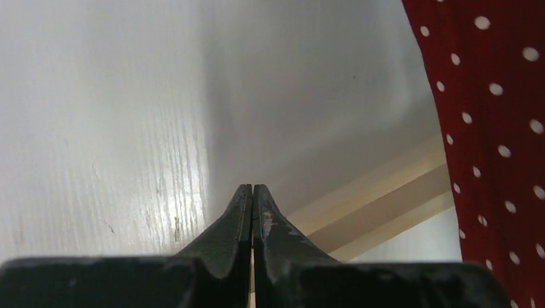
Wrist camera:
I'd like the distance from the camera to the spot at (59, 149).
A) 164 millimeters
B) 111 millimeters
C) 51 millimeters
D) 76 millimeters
A)
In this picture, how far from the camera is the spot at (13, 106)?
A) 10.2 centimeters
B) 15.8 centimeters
B)
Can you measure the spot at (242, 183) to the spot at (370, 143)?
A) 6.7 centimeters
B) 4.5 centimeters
A)
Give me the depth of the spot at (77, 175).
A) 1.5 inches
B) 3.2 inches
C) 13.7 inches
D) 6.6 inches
D)
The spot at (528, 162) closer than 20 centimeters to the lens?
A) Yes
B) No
A)
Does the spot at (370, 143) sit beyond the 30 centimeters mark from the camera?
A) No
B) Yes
A)
